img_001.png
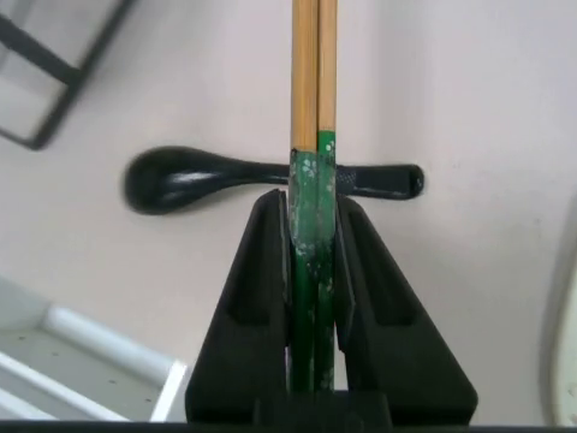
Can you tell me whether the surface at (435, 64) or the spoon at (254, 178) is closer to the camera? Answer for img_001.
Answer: spoon at (254, 178)
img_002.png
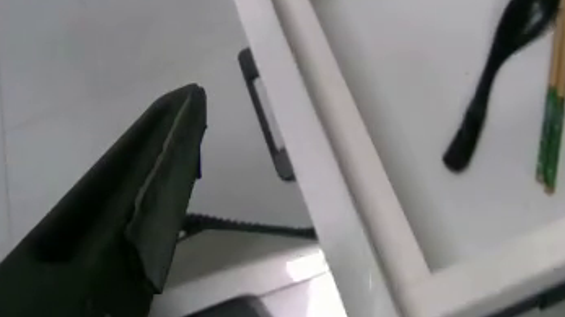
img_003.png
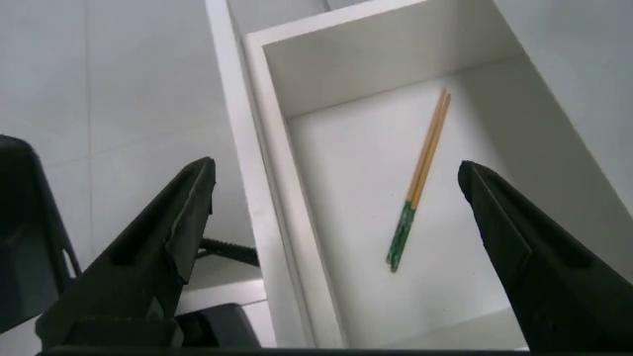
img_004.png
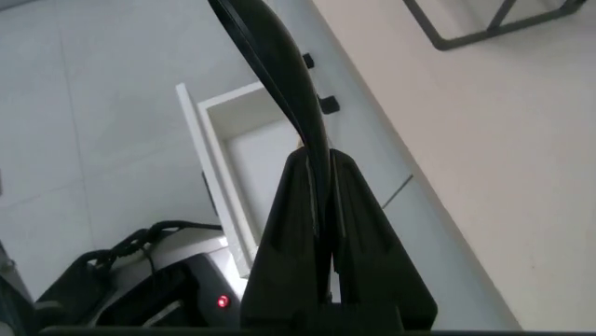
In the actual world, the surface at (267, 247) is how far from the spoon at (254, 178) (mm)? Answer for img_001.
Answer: 141
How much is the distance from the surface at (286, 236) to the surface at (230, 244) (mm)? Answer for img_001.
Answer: 143
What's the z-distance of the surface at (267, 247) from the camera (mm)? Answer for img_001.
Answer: 101
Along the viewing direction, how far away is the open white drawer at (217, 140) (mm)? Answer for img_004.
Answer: 584
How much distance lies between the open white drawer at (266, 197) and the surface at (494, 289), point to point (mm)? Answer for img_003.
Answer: 275
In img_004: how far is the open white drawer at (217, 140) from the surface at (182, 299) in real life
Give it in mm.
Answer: 463
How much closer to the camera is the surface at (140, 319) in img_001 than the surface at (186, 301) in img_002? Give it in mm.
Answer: 331
